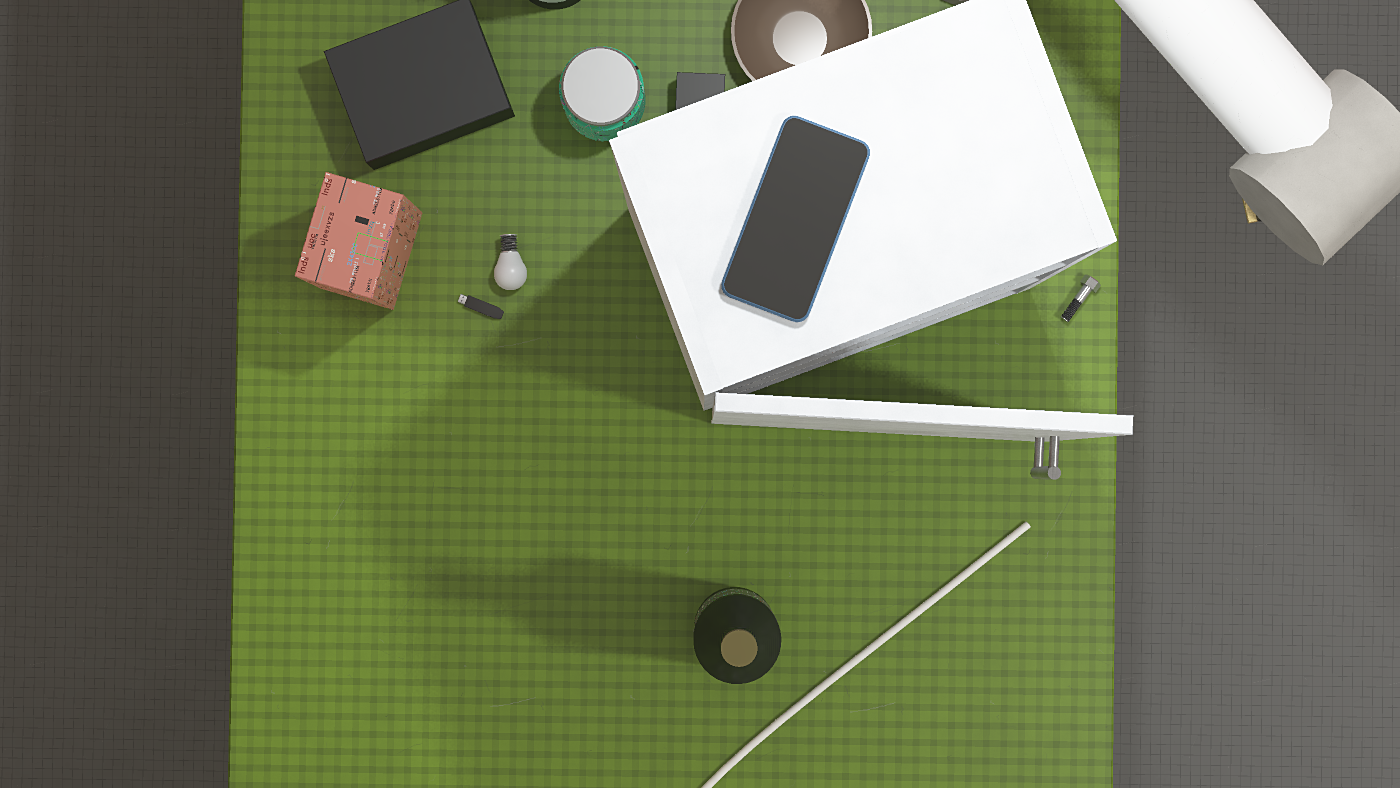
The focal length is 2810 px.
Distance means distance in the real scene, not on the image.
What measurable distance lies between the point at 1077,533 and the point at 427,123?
2.324 ft

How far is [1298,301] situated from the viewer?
130.25 inches

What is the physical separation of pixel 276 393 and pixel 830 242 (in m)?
0.748

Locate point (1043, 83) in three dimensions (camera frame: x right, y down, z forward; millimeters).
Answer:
(253, -229, 2072)

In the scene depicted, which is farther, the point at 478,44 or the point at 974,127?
the point at 478,44

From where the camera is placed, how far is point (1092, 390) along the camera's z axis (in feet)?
8.580

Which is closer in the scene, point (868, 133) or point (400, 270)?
point (868, 133)

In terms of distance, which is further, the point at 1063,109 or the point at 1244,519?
the point at 1244,519

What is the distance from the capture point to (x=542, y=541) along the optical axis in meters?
2.612

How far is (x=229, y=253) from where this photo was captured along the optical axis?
3310mm

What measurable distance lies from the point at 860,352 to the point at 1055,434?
423 millimetres

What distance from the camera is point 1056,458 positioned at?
2285mm

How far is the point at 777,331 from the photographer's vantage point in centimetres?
206.8

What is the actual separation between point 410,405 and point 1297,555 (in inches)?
47.29

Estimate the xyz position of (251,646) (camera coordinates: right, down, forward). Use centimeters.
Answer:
(-41.6, 23.4, 260.9)

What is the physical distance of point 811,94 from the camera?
2.072 metres

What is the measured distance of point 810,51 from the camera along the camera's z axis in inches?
103.14

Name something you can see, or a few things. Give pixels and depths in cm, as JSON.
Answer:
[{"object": "box", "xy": [419, 83], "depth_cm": 255.8}, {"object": "bottle", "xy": [736, 635], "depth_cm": 230.9}]
